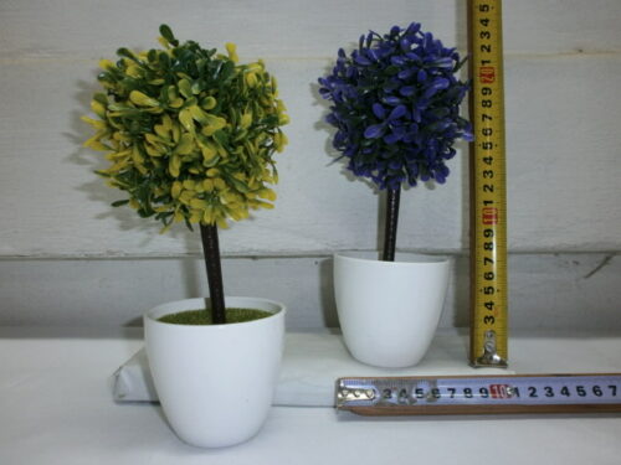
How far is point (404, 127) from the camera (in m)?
0.274
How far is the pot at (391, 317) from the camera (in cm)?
32.9
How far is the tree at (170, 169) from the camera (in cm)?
26.4
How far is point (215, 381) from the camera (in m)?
0.235
